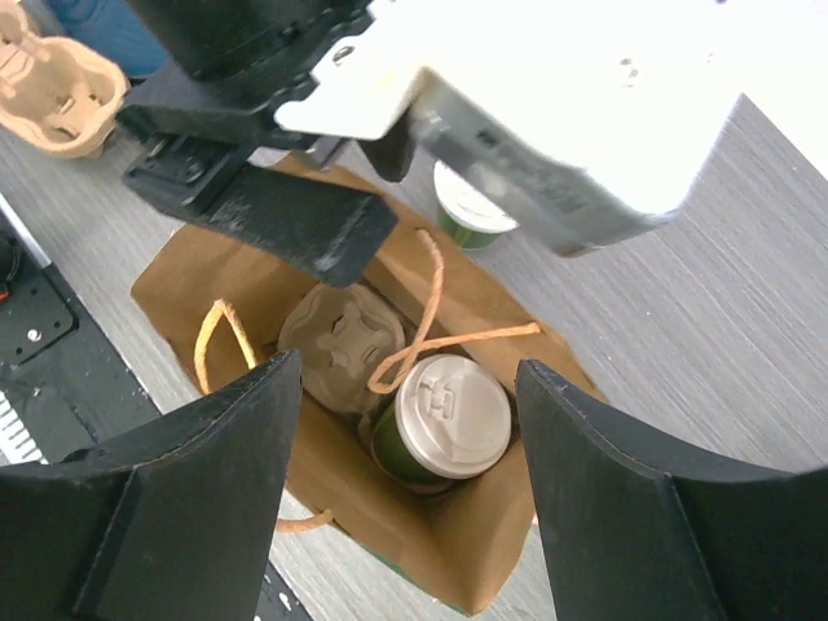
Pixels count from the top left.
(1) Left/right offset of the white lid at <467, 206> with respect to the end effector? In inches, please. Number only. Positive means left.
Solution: -1.7
